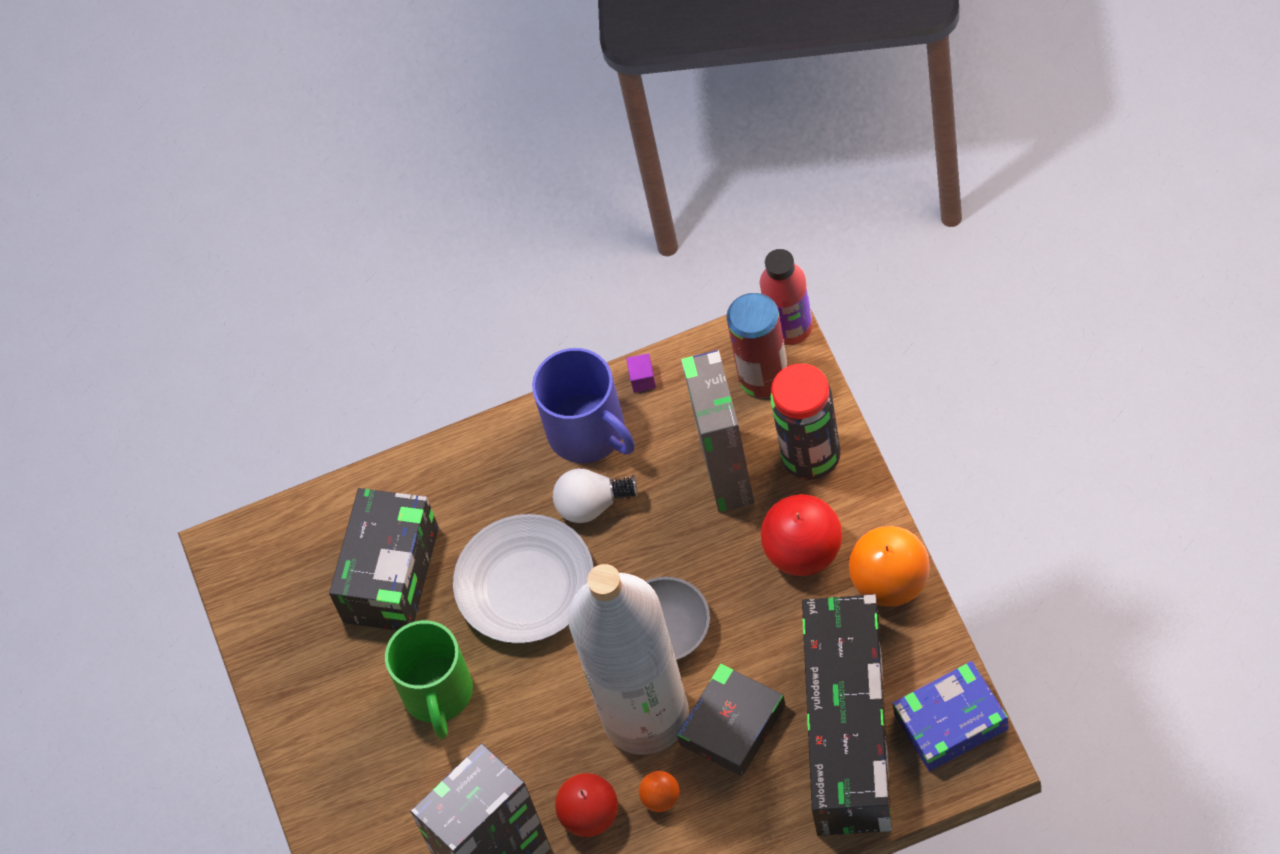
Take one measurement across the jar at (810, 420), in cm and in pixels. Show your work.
Real span ≈ 6.1 cm
Edge pixels: (775, 426), (835, 416)
Span in pixels = sqrt((835 - 775)^2 + (426 - 416)^2) = 61 px
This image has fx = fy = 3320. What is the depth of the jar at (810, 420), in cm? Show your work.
Distance from the camera = focal length * real span / span in pixels = 3320 * 6.1 / 61 = 332.0 cm
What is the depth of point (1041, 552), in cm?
416.2
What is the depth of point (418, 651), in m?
3.339
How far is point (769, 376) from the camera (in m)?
3.418
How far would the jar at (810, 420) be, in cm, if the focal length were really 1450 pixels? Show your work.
Distance from the camera = focal length * real span / span in pixels = 1450 * 6.1 / 61 = 145.0 cm
